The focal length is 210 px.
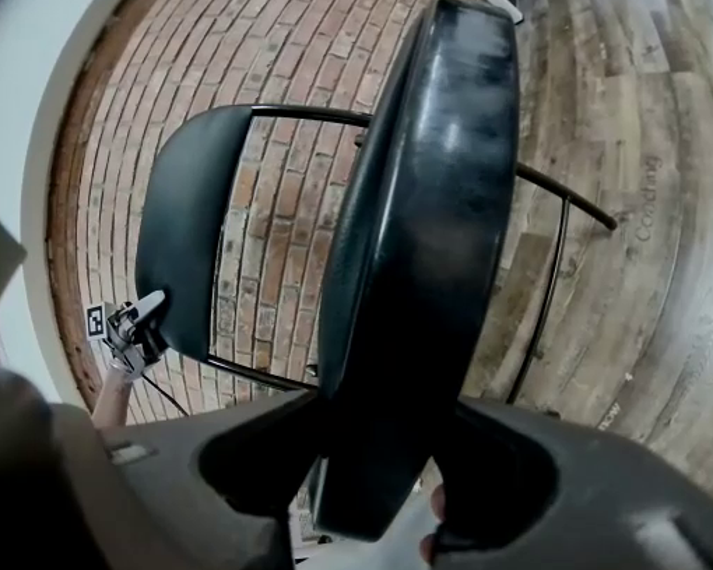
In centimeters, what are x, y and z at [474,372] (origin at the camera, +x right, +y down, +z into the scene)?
(36.1, 27.3, 56.7)

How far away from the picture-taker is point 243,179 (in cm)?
47.5

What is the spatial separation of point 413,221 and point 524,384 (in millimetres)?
594

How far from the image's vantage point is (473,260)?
62 millimetres

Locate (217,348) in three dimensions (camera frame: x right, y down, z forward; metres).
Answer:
(-0.432, 0.193, 0.587)

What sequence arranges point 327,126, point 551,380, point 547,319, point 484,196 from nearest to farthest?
point 484,196
point 551,380
point 547,319
point 327,126

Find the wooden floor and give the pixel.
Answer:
[681,210]

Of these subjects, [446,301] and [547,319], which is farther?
[547,319]

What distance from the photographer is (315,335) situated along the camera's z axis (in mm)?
660

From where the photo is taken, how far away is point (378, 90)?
0.472 metres

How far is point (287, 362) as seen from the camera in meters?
0.662

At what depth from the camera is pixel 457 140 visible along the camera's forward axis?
59 millimetres

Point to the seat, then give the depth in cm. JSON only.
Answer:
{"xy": [415, 238], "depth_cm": 6.4}

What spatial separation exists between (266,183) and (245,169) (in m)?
0.065

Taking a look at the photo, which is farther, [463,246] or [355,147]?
[355,147]

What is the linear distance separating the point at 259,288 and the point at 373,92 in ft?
2.086

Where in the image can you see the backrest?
[185, 238]

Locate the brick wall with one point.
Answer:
[291,56]

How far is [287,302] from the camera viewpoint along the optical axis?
0.603 metres

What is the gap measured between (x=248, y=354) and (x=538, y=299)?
2.747ft

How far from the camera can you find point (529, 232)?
46.3 centimetres
